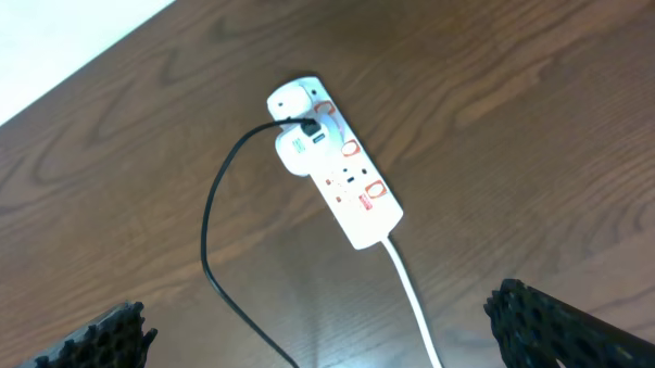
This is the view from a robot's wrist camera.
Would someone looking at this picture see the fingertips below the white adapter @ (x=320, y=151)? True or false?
true
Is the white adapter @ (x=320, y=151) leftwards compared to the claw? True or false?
false
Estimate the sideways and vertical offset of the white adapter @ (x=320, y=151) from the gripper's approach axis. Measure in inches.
right: 0.6 inches, down: 1.6 inches
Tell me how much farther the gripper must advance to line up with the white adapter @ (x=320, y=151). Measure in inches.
11.1 inches
